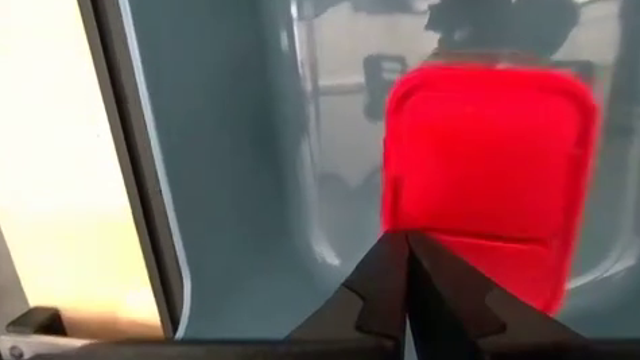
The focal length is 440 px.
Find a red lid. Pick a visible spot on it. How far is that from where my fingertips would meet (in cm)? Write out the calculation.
Where the fingertips would meet: at (399, 254), depth: about 11.0 cm
Red lid: at (492, 127), depth: about 10.0 cm
Forward = object depth - fingertip depth = 10.0 - 11.0 = -1.0 cm
Right of the fingertips: about 2.0 cm
Down from the fingertips: about -3.1 cm
Distance = sqrt(forward^2 + right^2 + down^2) = sqrt((-1.0)^2 + 2.0^2 + (-3.1)^2) = 3.8 cm
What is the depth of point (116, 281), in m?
0.260
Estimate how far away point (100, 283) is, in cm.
26.3
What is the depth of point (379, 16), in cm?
17.8
